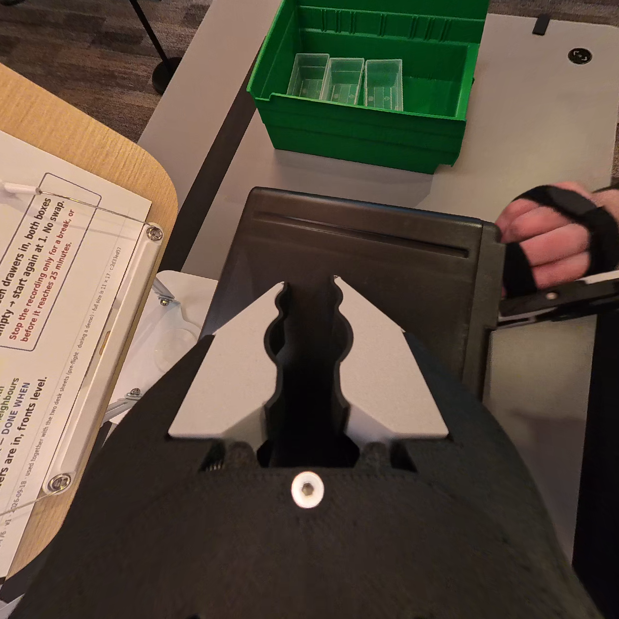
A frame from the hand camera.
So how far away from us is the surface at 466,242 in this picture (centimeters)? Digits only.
15.1
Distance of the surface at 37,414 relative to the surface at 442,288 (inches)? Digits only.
11.0
